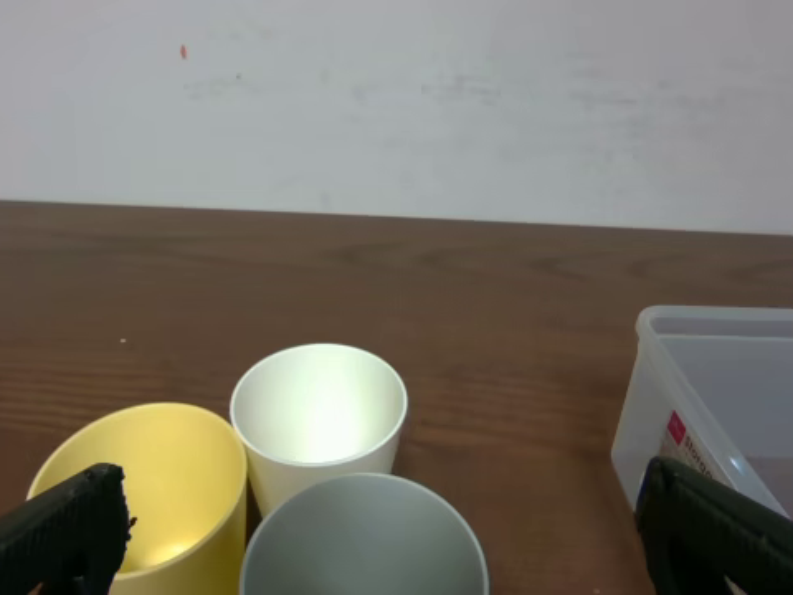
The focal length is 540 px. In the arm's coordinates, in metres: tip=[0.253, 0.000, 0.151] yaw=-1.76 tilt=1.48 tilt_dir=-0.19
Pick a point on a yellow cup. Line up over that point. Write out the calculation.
Yellow cup: at (175, 448)
Spot straight below the gripper: below the picture
Offset right in the picture ≈ -0.078 m
Offset up in the picture ≈ 0.098 m
Picture right, in the arm's axes = (cos(yaw), sin(yaw)) = (cos(-1.76), sin(-1.76)) = (-0.188, -0.982)
Picture up, in the arm's axes = (-sin(yaw), cos(yaw)) = (0.982, -0.188)
Move = offset right · picture right + offset up · picture up = -0.078 · (-0.188, -0.982) + 0.098 · (0.982, -0.188) = (0.111, 0.058) m
New position = tip + move = (0.253, 0.000) + (0.111, 0.058) = (0.364, 0.058) m
Length of the move = √(0.111² + 0.058²) = 0.125 m
Lined up to begin with (within 0.02 m)? 0.125 ≥ 0.02, so no
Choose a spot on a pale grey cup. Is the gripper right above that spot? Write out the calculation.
Pale grey cup: at (365, 536)
Spot straight below the gripper: below the picture
Offset right in the picture ≈ 0.005 m
Offset up in the picture ≈ 0.064 m
Picture right, in the arm's axes = (cos(yaw), sin(yaw)) = (cos(-1.76), sin(-1.76)) = (-0.188, -0.982)
Picture up, in the arm's axes = (-sin(yaw), cos(yaw)) = (0.982, -0.188)
Move = offset right · picture right + offset up · picture up = 0.005 · (-0.188, -0.982) + 0.064 · (0.982, -0.188) = (0.062, -0.017) m
New position = tip + move = (0.253, 0.000) + (0.062, -0.017) = (0.315, -0.017) m
Length of the move = √(0.062² + (-0.017)²) = 0.064 m
Lined up (within 0.02 m)? 0.064 ≥ 0.02, so no
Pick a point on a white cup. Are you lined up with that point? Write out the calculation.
White cup: at (319, 405)
Spot straight below the gripper: below the picture
Offset right in the picture ≈ -0.020 m
Offset up in the picture ≈ 0.141 m
Picture right, in the arm's axes = (cos(yaw), sin(yaw)) = (cos(-1.76), sin(-1.76)) = (-0.188, -0.982)
Picture up, in the arm's axes = (-sin(yaw), cos(yaw)) = (0.982, -0.188)
Move = offset right · picture right + offset up · picture up = -0.020 · (-0.188, -0.982) + 0.141 · (0.982, -0.188) = (0.142, -0.007) m
New position = tip + move = (0.253, 0.000) + (0.142, -0.007) = (0.395, -0.007) m
Length of the move = √(0.142² + (-0.007)²) = 0.142 m
Lined up (within 0.02 m)? 0.142 ≥ 0.02, so no
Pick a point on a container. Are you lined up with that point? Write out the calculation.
Container: at (762, 395)
Spot straight below the gripper: below the picture
Offset right in the picture ≈ 0.230 m
Offset up in the picture ≈ 0.168 m
Picture right, in the arm's axes = (cos(yaw), sin(yaw)) = (cos(-1.76), sin(-1.76)) = (-0.188, -0.982)
Picture up, in the arm's axes = (-sin(yaw), cos(yaw)) = (0.982, -0.188)
Move = offset right · picture right + offset up · picture up = 0.230 · (-0.188, -0.982) + 0.168 · (0.982, -0.188) = (0.122, -0.257) m
New position = tip + move = (0.253, 0.000) + (0.122, -0.257) = (0.375, -0.257) m
Length of the move = √(0.122² + (-0.257)²) = 0.284 m
Lined up (within 0.02 m)? 0.284 ≥ 0.02, so no
